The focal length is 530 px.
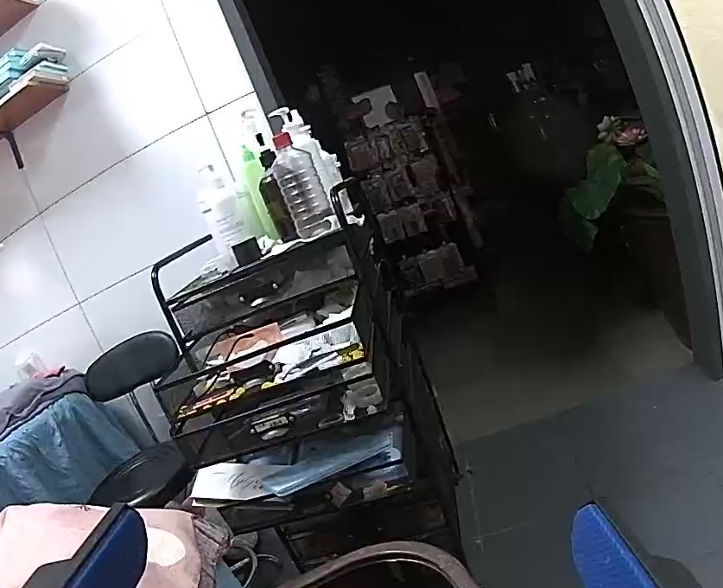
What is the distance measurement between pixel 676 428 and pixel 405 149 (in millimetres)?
2314

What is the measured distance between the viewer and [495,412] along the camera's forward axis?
173.9 centimetres

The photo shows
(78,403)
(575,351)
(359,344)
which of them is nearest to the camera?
(359,344)

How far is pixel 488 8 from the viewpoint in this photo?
2.48m

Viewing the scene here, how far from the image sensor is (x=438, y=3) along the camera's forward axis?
249.2cm

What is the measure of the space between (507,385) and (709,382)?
0.75m

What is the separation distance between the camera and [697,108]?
1.11 m

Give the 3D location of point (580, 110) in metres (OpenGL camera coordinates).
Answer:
(1.148, 1.003, -2.550)

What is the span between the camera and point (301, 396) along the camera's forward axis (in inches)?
28.19

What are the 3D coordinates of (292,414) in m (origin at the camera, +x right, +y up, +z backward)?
(-0.096, -0.167, -0.723)

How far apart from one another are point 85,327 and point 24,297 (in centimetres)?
24.6

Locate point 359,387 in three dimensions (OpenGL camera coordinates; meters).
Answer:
(-0.002, -0.132, -0.742)

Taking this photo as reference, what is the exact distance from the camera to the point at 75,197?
4.357 feet

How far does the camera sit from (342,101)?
3031 mm

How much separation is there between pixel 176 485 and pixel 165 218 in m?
0.68

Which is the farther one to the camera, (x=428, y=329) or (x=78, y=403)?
(x=428, y=329)

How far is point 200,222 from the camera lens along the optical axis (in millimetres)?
1327

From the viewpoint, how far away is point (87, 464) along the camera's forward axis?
1154mm

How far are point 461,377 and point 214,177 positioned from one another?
4.681 feet

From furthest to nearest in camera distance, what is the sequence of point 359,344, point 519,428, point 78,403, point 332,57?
1. point 332,57
2. point 519,428
3. point 78,403
4. point 359,344

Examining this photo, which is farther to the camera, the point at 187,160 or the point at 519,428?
the point at 519,428

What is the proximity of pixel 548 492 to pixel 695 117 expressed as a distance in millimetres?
1051
